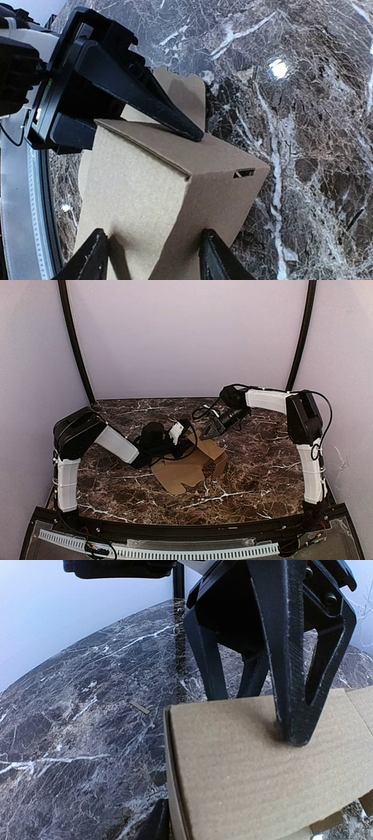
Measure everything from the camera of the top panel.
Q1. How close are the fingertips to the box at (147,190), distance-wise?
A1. 2.9 cm

